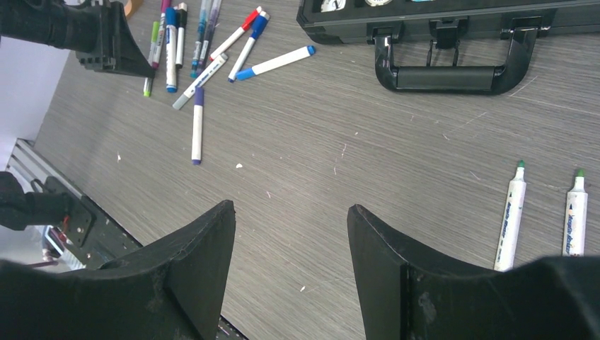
Q: what depth is the surface at (266, 295) at
1: 1632 millimetres 2: 3362 millimetres 3: 384 millimetres 4: 792 millimetres
A: 3
Q: How far do you reckon the surface at (376, 145) is from the surface at (266, 295)?
1: 163 millimetres 2: 228 millimetres
A: 2
Q: So is the surface at (376, 145) further from the camera than 640 millimetres, would you say?
1: No 2: Yes
A: 1
Q: Depth estimate for the surface at (249, 308), please.
1: 1160 millimetres 2: 229 millimetres 3: 393 millimetres 4: 675 millimetres
A: 3
Q: Estimate depth: the surface at (419, 87).
1: 1003 millimetres 2: 318 millimetres 3: 565 millimetres 4: 179 millimetres
A: 2
Q: Depth reading at the surface at (221, 181)?
1: 443 millimetres 2: 1197 millimetres 3: 728 millimetres
A: 1
Q: So how far away from us is the surface at (327, 19) in this picture?
1: 340 millimetres 2: 517 millimetres
A: 1
